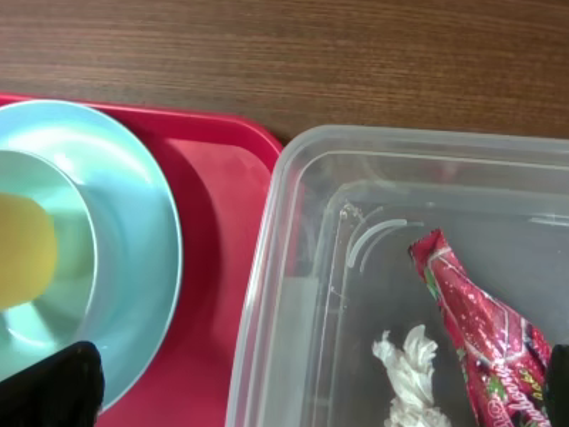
Q1. How far is the red wrapper from the end effector fingertips? A rough figure will do.
A1. roughly 15 centimeters

Q2. Quick check: fingertips to the red tray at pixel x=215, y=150, along the approach axis, how far? A rough figure will do.
A2. roughly 18 centimeters

Q3. With respect to the gripper, is the red tray located on the left or on the right?
A3. left

